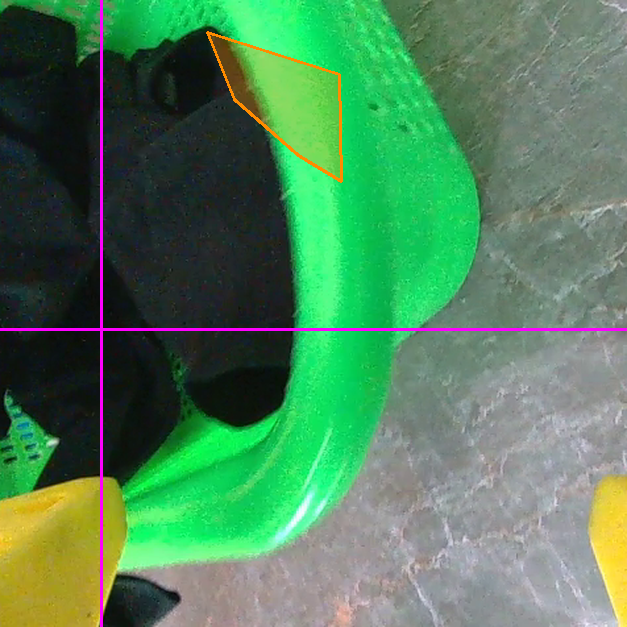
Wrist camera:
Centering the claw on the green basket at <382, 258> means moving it 0.3 cm right and 4.9 cm up.
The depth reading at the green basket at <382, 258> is 6.6 cm.
